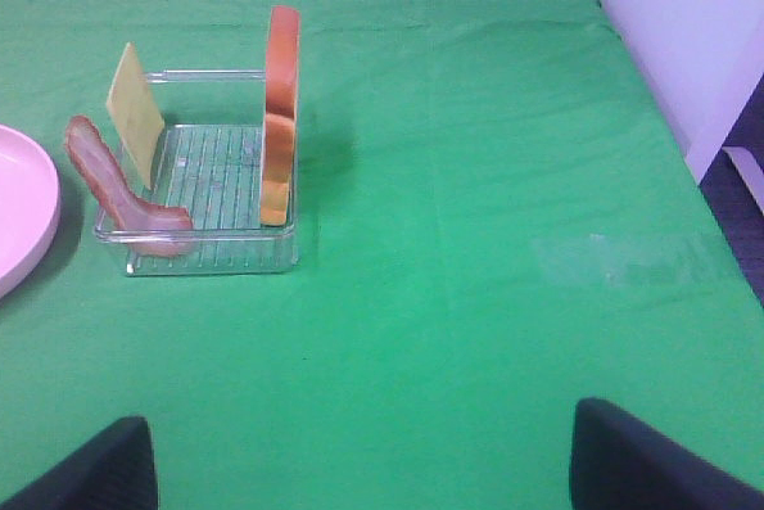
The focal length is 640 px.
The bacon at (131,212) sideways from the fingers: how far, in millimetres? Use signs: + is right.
-147
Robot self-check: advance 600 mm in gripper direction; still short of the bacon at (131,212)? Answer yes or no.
No.
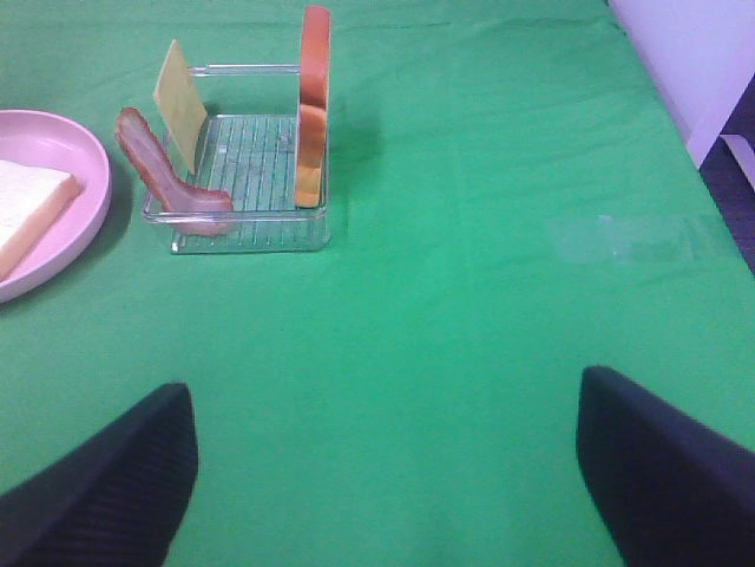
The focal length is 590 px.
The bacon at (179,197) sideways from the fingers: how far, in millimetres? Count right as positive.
-144
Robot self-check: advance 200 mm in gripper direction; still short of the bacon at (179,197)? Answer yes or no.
Yes.
